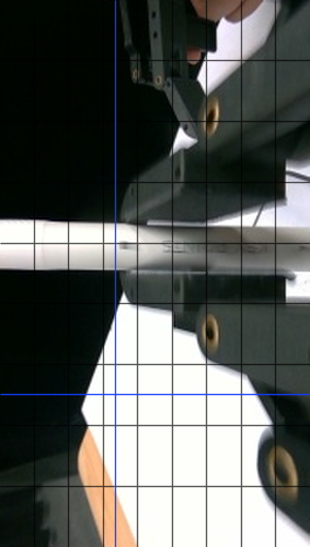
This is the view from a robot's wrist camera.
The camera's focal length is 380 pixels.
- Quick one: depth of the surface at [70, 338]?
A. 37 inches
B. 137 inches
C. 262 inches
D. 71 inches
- A
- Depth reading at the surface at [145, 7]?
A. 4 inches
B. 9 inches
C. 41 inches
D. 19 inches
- B
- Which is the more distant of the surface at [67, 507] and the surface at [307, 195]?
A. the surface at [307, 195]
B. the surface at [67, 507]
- B
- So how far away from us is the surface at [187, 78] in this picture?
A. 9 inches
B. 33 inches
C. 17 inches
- A
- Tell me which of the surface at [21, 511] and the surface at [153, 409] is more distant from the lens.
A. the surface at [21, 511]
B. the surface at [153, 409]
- A
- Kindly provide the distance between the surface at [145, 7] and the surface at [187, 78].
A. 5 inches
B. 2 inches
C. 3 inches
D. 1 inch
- B
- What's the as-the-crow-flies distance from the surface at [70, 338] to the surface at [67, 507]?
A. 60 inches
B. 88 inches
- A
